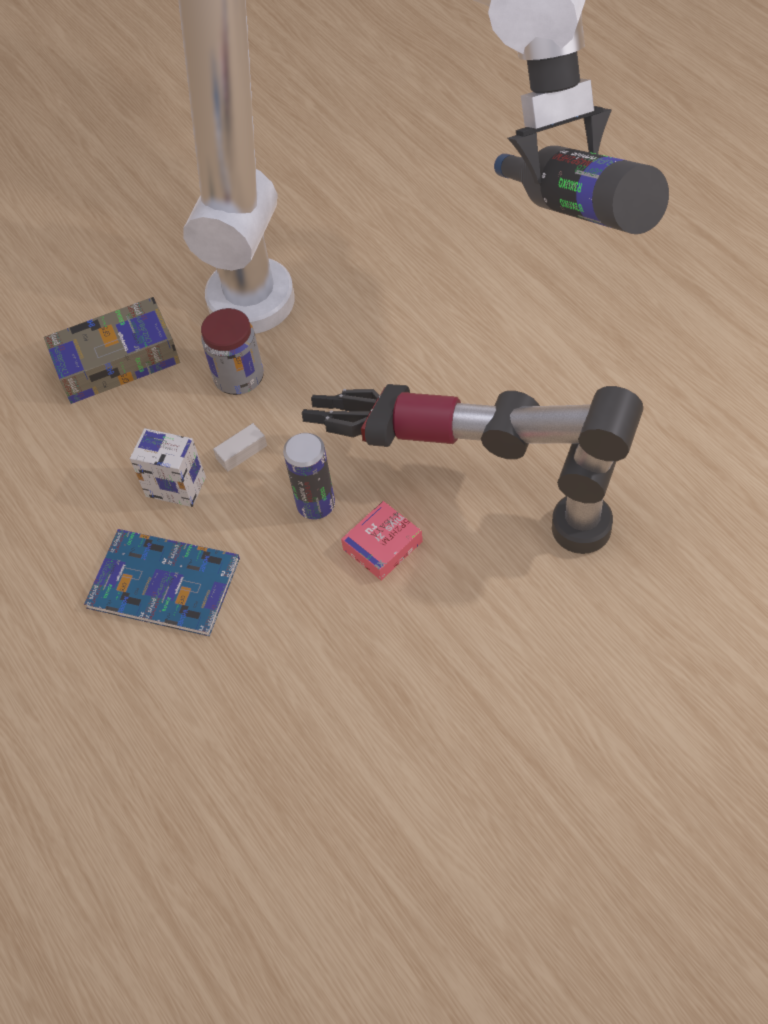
I'd like the distance from the camera to the can at pixel column 309, row 475. -> 1.60 m
Distance of the jar at pixel column 232, row 351 from the lens? -> 1.74 m
The box at pixel column 382, row 540 is how far from the camera? -> 1.63 m
From this vantage point, how far off is pixel column 113, row 370? -> 1.81 m
how far apart the box at pixel column 382, row 540 and the can at pixel column 309, row 475 -> 0.13 m
From this vantage point, how far off is pixel column 247, row 826? -> 1.47 m
